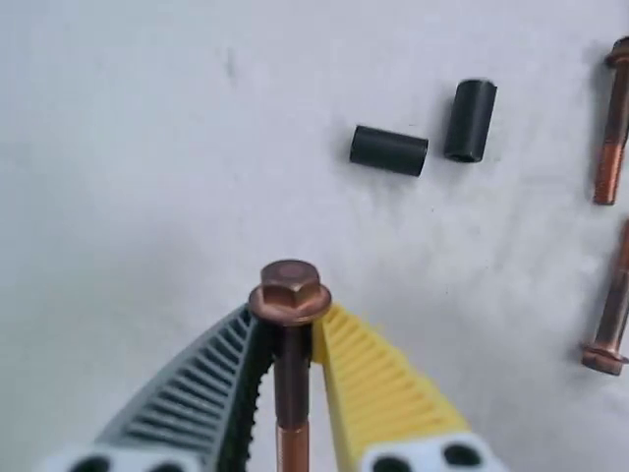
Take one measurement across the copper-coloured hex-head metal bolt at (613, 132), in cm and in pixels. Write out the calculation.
Real span ~ 7.7 cm
Edge pixels: (607, 205), (622, 38)
Span in the image = sqrt((622 - 607)**2 + (205 - 38)**2) = 168 px
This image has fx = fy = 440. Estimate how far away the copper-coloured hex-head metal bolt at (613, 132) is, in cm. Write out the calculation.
Distance = focal length * real span / span in the image = 440 * 7.7 / 168 = 20.2 cm
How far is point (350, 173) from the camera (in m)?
0.22
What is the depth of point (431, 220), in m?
0.21
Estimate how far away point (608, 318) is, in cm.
20.0
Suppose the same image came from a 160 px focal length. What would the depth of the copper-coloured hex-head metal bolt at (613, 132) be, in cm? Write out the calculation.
Distance = focal length * real span / span in the image = 160 * 7.7 / 168 = 7.3 cm
